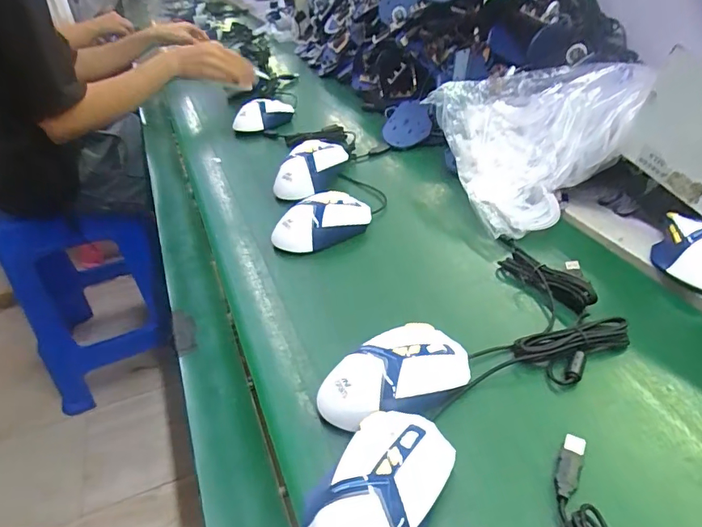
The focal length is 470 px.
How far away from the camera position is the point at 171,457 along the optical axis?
3.909ft

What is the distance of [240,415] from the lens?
1.211ft

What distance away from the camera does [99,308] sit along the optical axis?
172.5 centimetres

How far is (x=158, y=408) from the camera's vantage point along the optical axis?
1.31m

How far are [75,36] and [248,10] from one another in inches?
35.33

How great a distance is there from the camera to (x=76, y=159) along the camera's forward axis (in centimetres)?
104.4

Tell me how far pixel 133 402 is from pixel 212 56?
965mm

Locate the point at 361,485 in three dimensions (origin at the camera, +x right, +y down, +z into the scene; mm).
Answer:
(6, 132, 279)

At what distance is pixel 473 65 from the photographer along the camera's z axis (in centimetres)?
82.8

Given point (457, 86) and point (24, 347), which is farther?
point (24, 347)

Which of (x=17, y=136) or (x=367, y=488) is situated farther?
(x=17, y=136)

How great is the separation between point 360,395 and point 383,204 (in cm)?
33.7

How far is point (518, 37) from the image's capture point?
0.79 meters

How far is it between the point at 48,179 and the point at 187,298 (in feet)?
2.55

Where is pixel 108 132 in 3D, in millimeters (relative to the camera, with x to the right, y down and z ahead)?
(-551, -297, 1070)

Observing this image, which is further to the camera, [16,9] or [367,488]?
[16,9]

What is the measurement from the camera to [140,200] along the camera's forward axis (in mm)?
1090

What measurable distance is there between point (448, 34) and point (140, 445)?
1.23 m

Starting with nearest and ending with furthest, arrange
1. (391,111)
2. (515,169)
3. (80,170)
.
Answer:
1. (515,169)
2. (391,111)
3. (80,170)

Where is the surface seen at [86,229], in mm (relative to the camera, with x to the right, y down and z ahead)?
(-636, -81, 1134)

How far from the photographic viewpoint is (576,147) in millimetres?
580

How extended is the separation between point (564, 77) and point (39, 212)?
1.11m

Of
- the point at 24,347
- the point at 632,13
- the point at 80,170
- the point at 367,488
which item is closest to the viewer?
the point at 367,488
